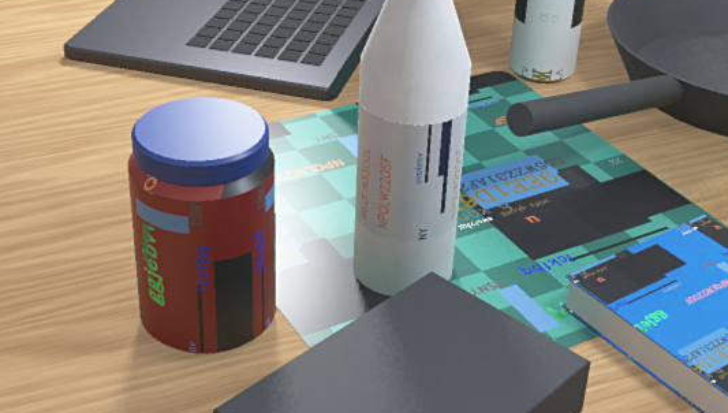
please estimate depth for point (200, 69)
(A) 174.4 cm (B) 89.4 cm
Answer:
(B) 89.4 cm
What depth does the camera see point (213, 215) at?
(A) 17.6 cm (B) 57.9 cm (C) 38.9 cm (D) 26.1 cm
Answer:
(B) 57.9 cm
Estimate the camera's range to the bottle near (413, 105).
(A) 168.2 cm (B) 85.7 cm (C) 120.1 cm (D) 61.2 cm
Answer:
(D) 61.2 cm
